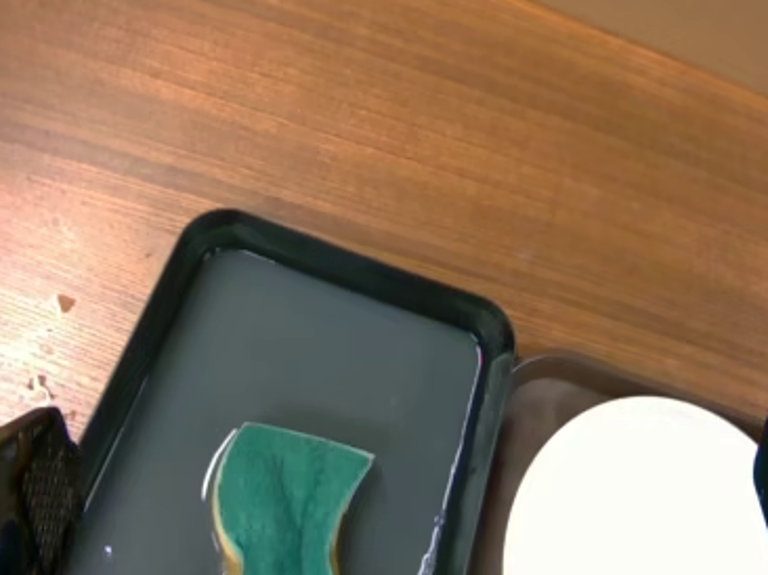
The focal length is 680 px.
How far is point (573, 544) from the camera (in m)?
0.361
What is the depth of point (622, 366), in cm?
41.7
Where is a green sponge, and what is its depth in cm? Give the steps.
Pixel: (288, 494)
Endpoints: (205, 491), (341, 525)
Size in pixels = sqrt((341 - 205)**2 + (525 - 491)**2) = 140 px
Physical size ~ 7.0 cm
Depth = focal length * physical size / size in pixels = 680 * 7.0 / 140 = 34.0 cm
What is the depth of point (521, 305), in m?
0.421
